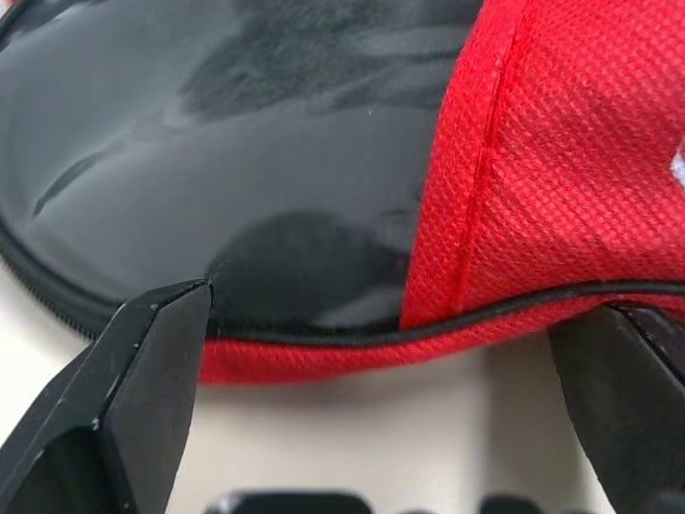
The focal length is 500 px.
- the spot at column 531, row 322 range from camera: 8.8 centimeters
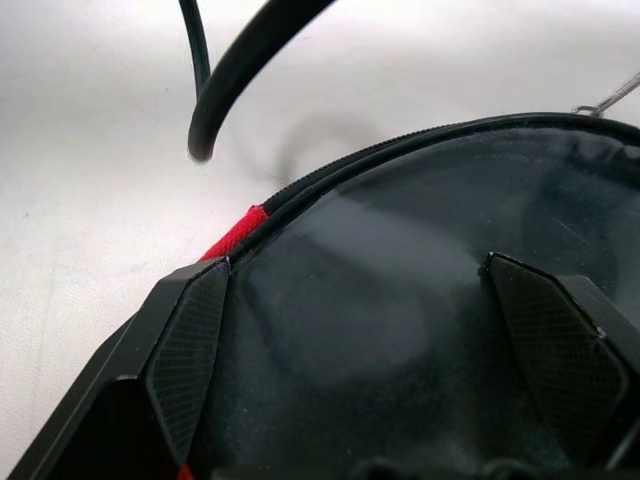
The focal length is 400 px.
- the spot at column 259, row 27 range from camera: 6.6 centimeters
